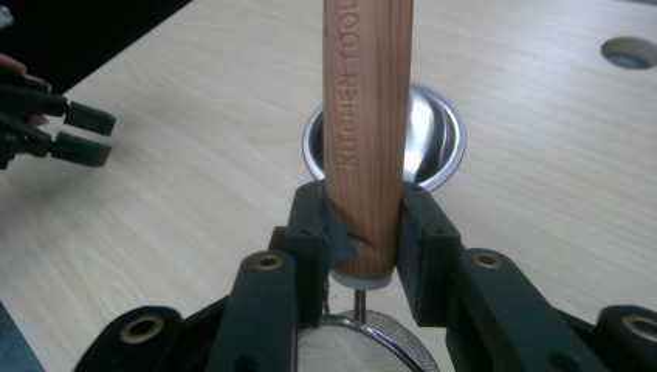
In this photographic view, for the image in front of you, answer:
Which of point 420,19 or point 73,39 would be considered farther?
point 73,39

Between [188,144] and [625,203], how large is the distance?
1.318ft

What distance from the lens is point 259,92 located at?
392mm

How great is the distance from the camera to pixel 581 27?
0.354 meters

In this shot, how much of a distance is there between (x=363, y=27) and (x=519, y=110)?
29.7 cm

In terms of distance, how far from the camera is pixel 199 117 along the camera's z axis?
0.389m

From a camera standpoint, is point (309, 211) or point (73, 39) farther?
point (73, 39)

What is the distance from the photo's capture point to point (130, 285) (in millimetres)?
293

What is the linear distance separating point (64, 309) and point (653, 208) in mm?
483

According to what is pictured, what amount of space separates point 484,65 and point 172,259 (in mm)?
362

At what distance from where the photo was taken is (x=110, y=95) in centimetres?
43.6

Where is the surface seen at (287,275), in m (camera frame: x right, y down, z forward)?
(-0.008, 0.018, 0.067)

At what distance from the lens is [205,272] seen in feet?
0.944

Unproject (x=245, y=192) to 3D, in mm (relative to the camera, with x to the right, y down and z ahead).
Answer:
(-79, 7, 323)

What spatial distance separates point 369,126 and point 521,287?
0.047 metres

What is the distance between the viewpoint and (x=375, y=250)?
0.311 feet

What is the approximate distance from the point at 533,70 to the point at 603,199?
148 millimetres

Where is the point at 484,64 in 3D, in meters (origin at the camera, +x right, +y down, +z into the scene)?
(0.164, -0.128, 0.352)

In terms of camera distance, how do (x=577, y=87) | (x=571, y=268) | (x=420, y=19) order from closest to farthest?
(x=571, y=268)
(x=577, y=87)
(x=420, y=19)

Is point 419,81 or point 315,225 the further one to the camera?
point 419,81

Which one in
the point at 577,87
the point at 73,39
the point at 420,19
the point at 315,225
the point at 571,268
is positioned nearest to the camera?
the point at 315,225

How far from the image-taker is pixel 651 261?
0.764 feet

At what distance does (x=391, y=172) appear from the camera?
89 mm
